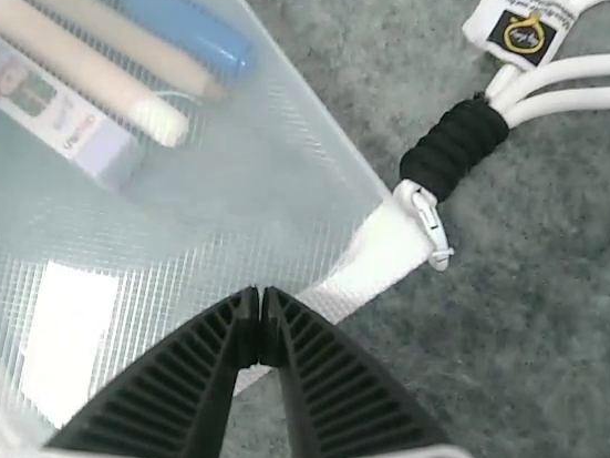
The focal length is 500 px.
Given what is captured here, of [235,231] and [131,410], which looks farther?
[235,231]

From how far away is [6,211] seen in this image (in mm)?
147

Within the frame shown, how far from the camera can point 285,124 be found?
148 mm

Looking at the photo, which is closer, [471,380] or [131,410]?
[131,410]

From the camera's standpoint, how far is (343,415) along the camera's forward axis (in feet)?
0.300

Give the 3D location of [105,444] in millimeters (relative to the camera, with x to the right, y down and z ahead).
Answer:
(-32, 34, 80)

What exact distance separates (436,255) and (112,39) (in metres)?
0.116

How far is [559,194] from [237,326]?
10.2 centimetres

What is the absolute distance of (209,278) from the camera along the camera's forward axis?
14.4cm

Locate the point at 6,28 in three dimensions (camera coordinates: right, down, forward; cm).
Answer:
(-8.9, -6.0, 14.6)

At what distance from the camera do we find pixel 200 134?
14.8 centimetres

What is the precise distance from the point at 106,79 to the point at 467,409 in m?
0.141

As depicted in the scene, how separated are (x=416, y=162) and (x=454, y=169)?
1.1 cm

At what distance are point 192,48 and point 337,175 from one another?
0.058 metres

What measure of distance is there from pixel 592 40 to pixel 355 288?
0.354 ft

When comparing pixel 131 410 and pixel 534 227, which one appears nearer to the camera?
pixel 131 410

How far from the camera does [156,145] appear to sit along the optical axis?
0.483 feet

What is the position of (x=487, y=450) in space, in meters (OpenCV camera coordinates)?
(0.050, 0.061, 0.140)

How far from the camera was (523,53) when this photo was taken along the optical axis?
0.153 metres

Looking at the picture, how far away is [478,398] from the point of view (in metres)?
0.142

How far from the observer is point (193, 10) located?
0.494 ft
